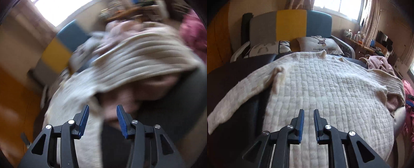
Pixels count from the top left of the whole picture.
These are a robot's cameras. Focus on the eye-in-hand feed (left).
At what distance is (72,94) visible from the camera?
0.414 metres

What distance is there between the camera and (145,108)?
20.1 centimetres

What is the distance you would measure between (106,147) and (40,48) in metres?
1.602

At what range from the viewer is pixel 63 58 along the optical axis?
1024 millimetres

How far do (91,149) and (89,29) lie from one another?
5.046 feet

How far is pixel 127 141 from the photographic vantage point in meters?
0.180

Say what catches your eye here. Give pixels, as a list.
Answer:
- beige ribbed garment [135,56]
- magenta cloth [191,31]

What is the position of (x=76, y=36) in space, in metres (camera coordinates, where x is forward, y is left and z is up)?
(0.926, 0.357, 0.710)

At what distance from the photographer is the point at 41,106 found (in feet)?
2.881

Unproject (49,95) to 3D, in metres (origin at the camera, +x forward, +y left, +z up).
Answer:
(0.984, 0.775, -0.129)

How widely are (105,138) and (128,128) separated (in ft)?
0.646

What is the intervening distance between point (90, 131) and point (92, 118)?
0.053 meters

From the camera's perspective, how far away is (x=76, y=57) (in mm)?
916

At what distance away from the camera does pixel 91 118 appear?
27.9cm

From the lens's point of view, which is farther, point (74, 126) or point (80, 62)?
point (80, 62)

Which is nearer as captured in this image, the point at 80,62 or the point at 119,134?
the point at 119,134

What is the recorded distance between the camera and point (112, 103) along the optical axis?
25.1cm

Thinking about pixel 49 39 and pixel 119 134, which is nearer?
pixel 119 134
